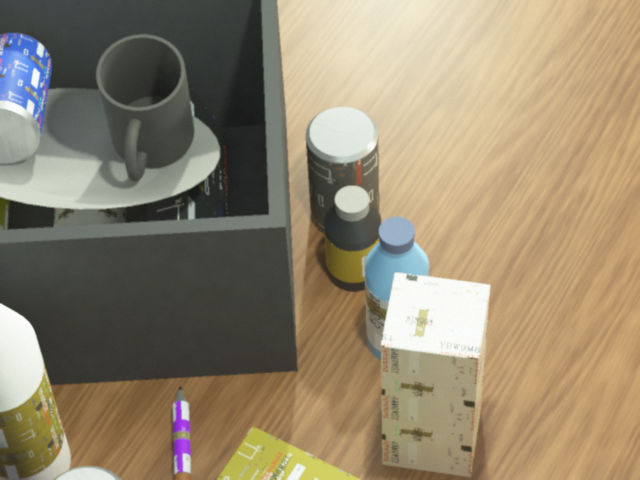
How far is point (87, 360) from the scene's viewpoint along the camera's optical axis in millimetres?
1601

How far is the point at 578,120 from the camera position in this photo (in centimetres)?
179.1

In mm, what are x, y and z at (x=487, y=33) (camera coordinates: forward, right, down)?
(1863, 172, -213)

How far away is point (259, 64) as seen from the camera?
5.658ft

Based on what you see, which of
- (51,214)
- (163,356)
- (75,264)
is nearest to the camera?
(75,264)

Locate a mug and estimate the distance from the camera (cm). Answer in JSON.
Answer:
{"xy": [146, 84], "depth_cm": 162.0}

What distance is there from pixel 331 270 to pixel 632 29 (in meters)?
0.44

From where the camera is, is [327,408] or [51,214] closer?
[327,408]

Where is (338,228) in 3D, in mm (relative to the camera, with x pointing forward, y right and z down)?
(1618, 17, -10)

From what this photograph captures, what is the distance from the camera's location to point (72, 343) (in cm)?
157.7

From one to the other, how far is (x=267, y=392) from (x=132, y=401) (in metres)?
0.12

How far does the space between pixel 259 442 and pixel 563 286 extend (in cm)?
32.6

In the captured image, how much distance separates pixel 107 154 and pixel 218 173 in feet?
0.44

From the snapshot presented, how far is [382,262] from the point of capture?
1529mm

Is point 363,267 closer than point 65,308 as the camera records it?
No

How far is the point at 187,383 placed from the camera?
162.8 centimetres

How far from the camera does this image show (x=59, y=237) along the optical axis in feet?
4.77

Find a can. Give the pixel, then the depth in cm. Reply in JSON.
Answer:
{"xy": [341, 157], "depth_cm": 161.9}

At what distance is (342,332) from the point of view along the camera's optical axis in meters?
1.65
